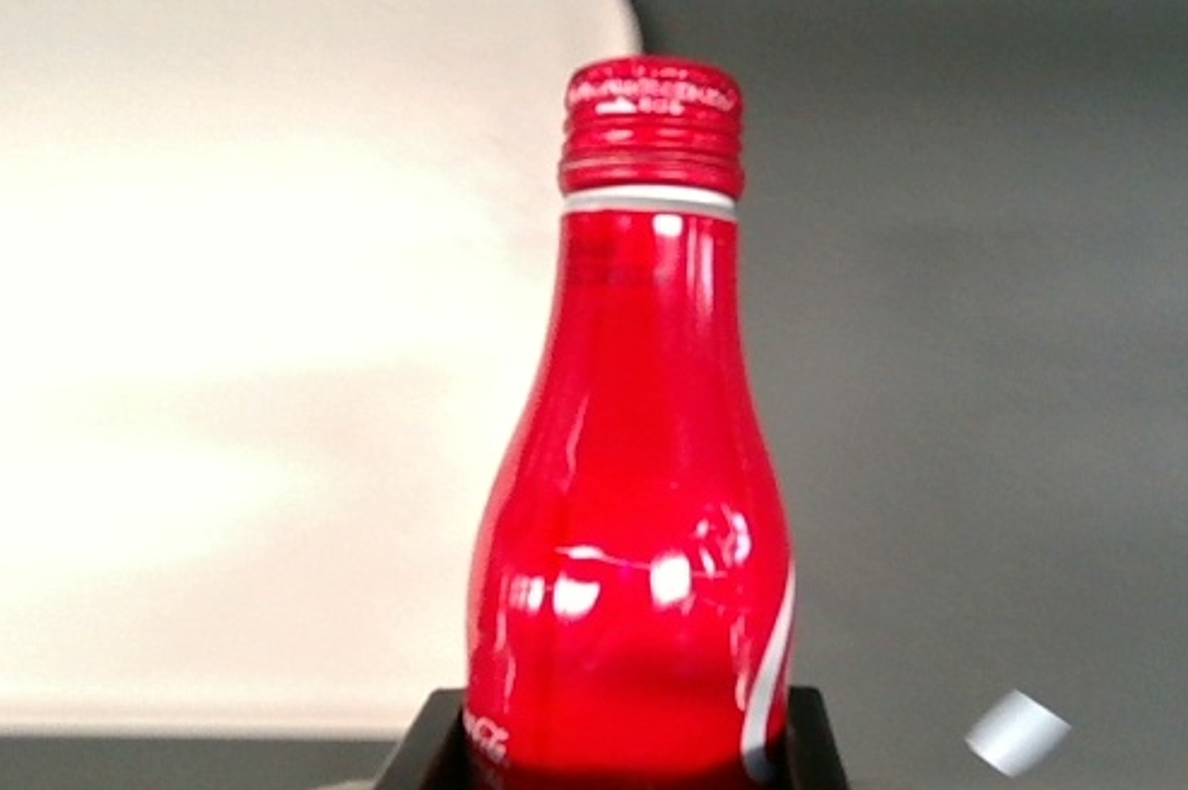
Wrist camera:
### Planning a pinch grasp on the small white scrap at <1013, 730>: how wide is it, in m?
about 0.031 m

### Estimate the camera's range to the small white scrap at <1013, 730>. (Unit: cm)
about 34.7 cm

